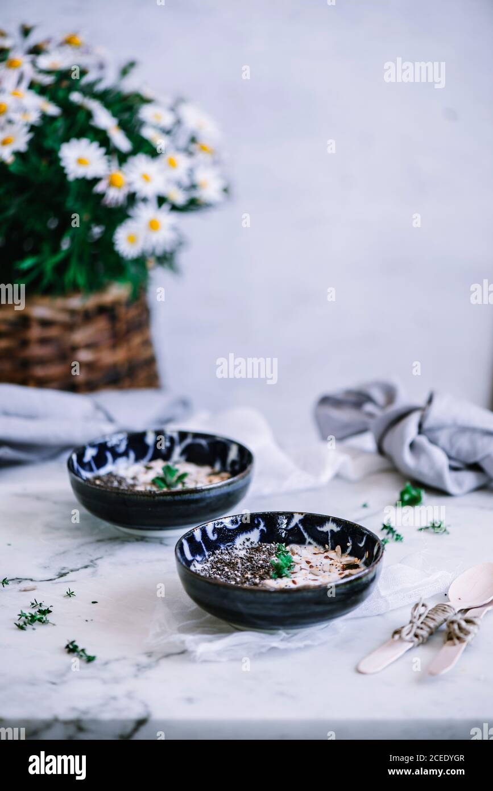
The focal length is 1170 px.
Query: What size is the bowl rim located at (280, 590) along its longest edge in m? Roughly is fine. Return JSON.
Result: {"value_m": 0.14}
Query: The dark ceramic bowl located at (284, 598) length in m? Roughly is fine. Return JSON.
Result: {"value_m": 0.14}
Query: is the wooden spoon handle located at (401, 643) thinner than 0.03 m across
Return JSON.
Result: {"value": true}
Query: depth from camera for the dark ceramic bowl located at (284, 598)
Report lengths in m. Roughly is fine. Return JSON.
Result: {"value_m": 0.77}
Query: how far the bowl rim located at (280, 590) from the wooden spoon handle located at (401, 643)
Report lengths in m. Roughly is fine. Return JSON.
Result: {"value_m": 0.10}
